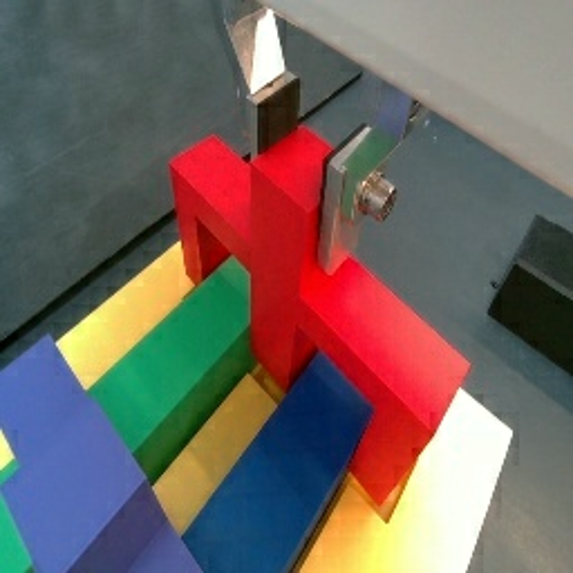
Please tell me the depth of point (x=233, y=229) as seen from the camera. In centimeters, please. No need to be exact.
16 cm.
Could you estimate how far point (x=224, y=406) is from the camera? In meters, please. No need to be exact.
0.20 m.
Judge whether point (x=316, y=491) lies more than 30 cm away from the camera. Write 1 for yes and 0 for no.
0
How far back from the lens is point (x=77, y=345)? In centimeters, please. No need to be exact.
21 cm.
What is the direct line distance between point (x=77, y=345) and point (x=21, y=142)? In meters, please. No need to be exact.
0.16 m.
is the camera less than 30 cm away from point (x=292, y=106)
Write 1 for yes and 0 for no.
1
